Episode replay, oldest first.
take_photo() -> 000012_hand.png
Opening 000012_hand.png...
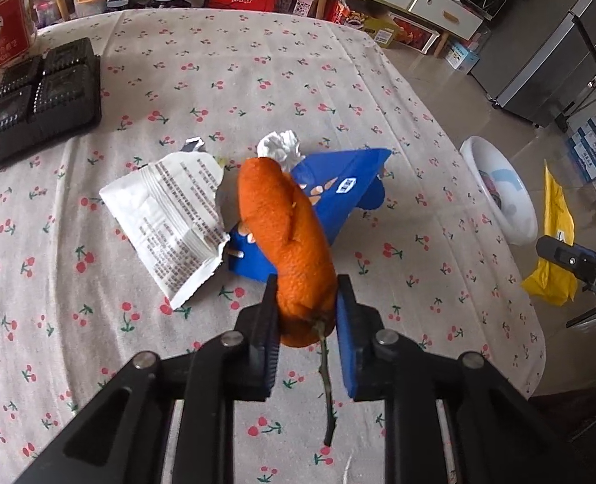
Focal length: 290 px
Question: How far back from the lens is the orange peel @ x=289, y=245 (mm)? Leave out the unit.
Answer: 96

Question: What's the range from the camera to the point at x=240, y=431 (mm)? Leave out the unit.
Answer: 134

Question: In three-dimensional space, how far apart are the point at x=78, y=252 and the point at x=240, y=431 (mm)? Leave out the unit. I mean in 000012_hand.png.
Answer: 142

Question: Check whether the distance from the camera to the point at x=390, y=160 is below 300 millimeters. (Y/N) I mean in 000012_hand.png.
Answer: Y

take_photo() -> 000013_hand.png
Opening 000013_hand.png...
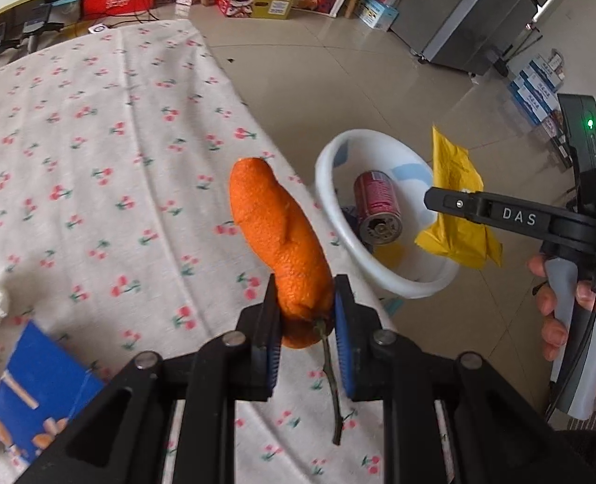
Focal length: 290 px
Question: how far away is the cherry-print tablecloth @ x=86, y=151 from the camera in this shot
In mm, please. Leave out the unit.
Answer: 164

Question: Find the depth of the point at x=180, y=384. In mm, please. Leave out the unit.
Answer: 68

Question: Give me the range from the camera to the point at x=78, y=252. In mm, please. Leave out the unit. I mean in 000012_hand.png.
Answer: 140

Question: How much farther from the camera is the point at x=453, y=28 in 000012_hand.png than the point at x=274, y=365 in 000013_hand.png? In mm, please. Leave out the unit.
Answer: 935

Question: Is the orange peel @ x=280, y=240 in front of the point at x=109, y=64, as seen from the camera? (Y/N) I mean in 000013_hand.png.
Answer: Y

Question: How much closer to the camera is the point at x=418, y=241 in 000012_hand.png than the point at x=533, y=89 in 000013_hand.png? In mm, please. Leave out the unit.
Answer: 1515

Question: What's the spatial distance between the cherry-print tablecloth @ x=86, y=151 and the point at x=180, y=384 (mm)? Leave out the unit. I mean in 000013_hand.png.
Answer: 189

